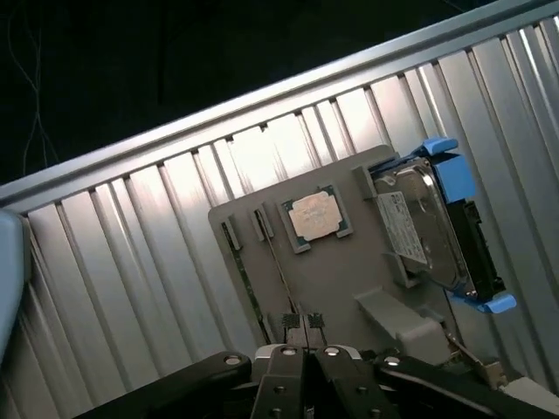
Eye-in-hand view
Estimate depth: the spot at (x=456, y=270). 22.6 cm
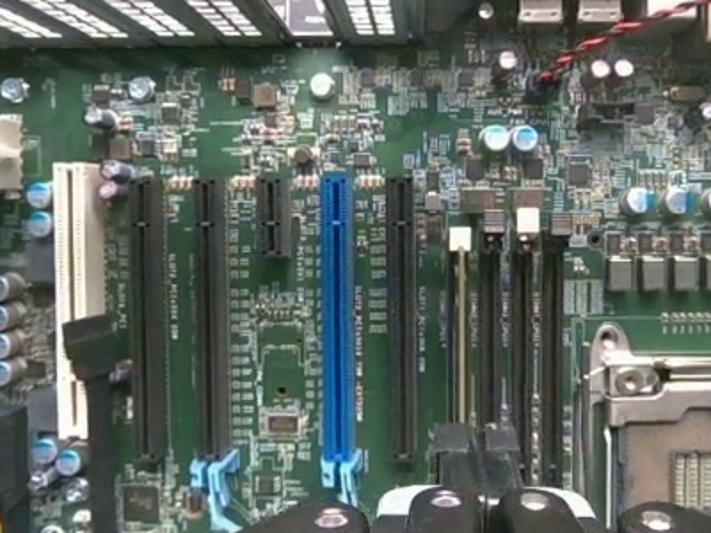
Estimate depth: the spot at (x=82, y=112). 23.4 cm
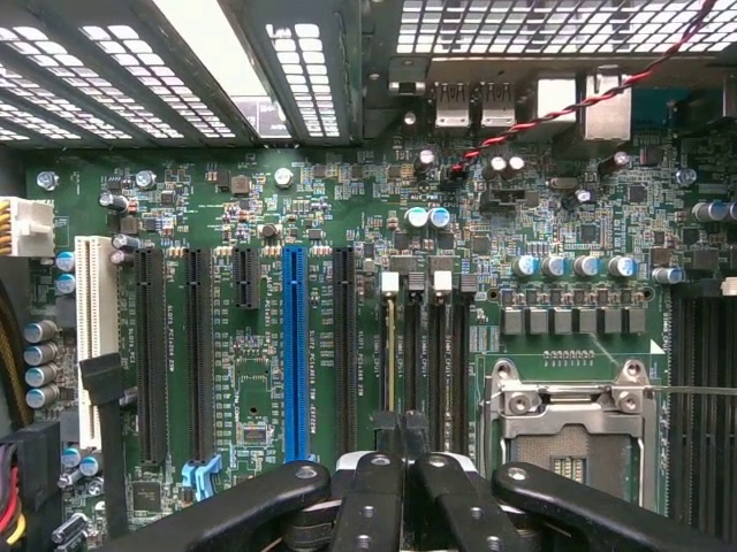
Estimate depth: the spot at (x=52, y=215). 19.0 cm
